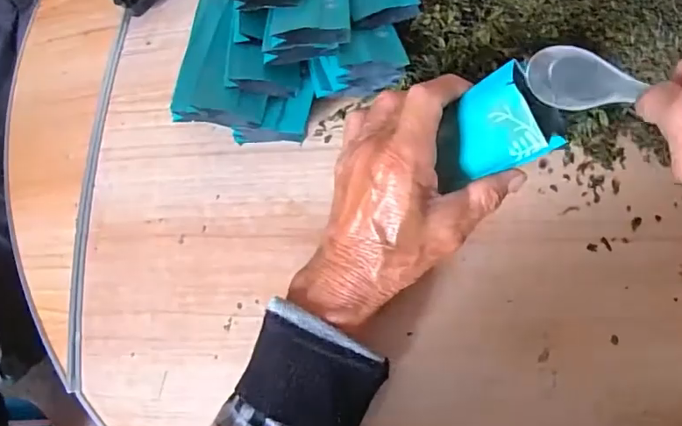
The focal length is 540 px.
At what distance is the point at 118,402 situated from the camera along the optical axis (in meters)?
0.358

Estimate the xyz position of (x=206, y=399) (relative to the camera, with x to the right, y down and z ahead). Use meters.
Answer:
(-0.098, 0.125, 0.353)

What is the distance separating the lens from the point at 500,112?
28.8 centimetres

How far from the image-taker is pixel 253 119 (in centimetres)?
37.8

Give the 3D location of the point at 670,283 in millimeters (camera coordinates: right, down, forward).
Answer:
(258, 51, 365)

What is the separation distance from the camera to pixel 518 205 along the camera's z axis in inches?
15.18

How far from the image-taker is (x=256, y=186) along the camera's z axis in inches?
15.82

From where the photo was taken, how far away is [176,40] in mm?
448

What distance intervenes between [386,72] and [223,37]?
12.8 cm

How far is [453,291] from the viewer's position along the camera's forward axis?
371mm

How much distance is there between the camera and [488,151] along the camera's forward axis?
307 millimetres

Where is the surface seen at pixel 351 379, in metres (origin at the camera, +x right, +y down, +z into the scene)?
(0.004, 0.097, 0.308)

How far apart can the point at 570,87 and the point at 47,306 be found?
43.6 centimetres

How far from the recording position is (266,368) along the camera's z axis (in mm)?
309
